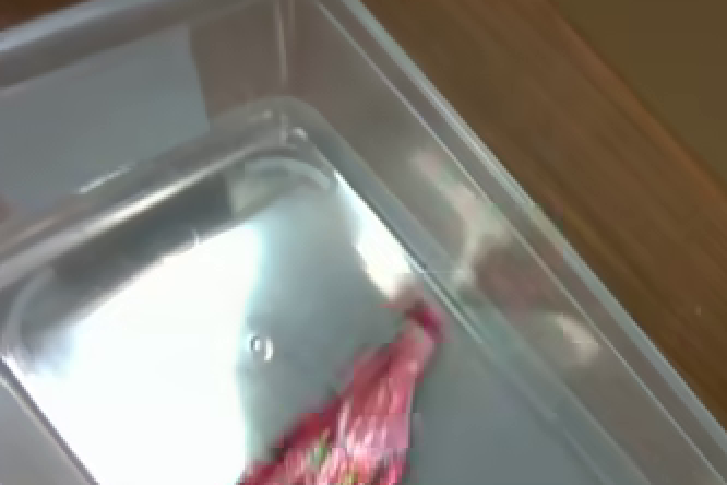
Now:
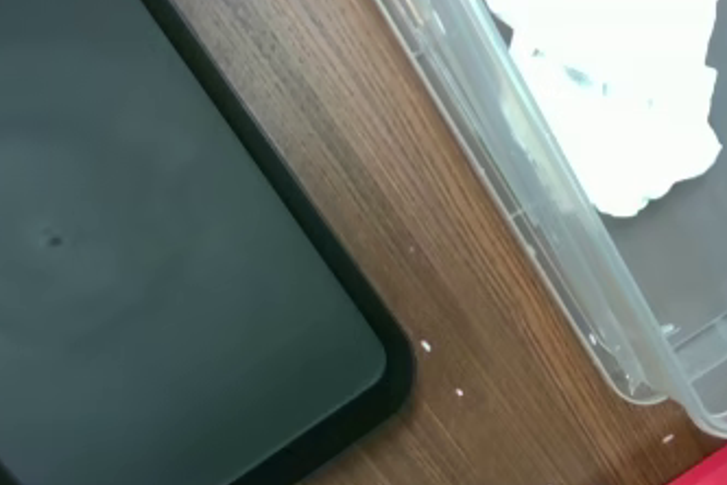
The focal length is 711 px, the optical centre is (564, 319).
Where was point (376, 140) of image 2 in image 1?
out of view
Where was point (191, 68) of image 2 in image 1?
out of view
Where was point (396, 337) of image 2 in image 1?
out of view
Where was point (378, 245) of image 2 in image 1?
out of view
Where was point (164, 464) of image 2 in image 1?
out of view
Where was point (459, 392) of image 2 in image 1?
out of view
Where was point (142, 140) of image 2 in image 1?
out of view
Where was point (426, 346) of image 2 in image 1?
out of view
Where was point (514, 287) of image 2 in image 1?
out of view
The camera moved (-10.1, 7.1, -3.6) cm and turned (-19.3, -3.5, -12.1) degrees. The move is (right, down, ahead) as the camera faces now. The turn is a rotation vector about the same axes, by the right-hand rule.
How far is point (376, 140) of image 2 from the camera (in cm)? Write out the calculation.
Match in image 1: out of view, so can't triangulate
Depth by eye ≈ 32.2 cm
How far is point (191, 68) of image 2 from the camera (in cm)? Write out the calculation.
Match in image 1: out of view, so can't triangulate
Depth by eye ≈ 29.6 cm
